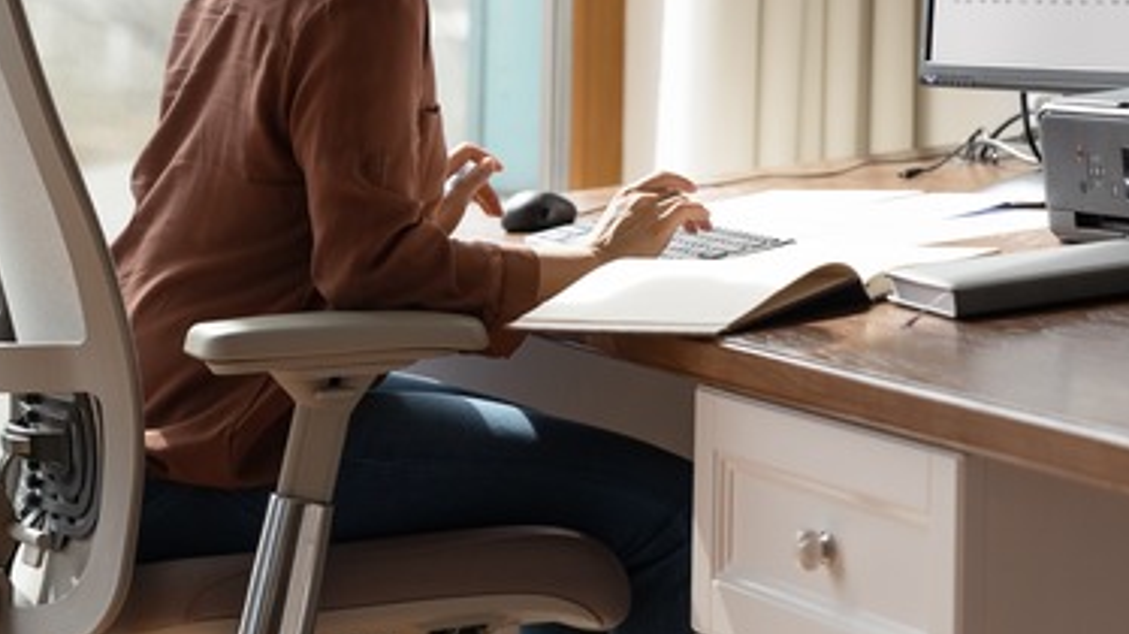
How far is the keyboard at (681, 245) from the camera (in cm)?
190.8
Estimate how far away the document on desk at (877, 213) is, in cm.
211.1
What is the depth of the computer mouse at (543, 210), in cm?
213.7
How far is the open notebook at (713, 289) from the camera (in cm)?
159.9
